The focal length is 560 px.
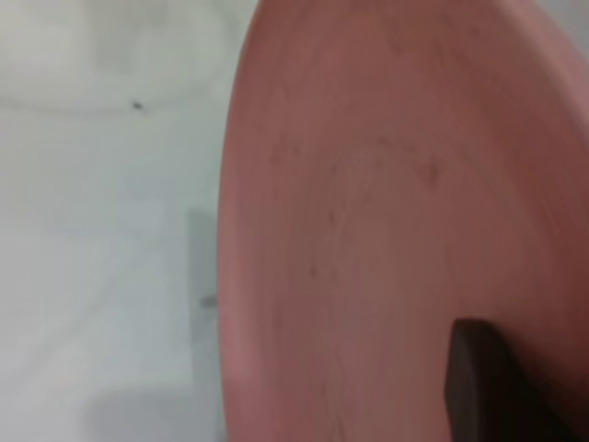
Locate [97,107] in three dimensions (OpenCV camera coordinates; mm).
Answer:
(-127, -78, 370)

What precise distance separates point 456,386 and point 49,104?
32.6cm

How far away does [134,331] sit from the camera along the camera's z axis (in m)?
0.343

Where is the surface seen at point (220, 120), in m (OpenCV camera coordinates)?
(-0.050, -0.075, 0.400)

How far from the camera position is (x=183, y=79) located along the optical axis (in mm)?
397

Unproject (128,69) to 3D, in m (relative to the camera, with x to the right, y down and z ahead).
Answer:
(-0.110, -0.107, 0.385)

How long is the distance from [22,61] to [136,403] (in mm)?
227

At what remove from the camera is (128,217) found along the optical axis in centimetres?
35.9

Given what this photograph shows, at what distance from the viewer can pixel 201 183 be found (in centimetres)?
38.3

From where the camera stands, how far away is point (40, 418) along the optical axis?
1.030ft

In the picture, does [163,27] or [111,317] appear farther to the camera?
[163,27]

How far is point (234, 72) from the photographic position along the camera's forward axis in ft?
1.359

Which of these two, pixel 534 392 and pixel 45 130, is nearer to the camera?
pixel 534 392

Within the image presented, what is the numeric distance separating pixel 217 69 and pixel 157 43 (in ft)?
0.146

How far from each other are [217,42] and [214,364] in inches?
9.08

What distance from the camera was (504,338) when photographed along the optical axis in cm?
11.9

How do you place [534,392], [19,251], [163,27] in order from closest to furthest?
[534,392]
[19,251]
[163,27]

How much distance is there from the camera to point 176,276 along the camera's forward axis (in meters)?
0.361

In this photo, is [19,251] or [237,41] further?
[237,41]

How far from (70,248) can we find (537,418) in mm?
307

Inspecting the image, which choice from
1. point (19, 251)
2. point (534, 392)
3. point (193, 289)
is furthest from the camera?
point (193, 289)

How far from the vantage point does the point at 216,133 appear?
0.396 meters
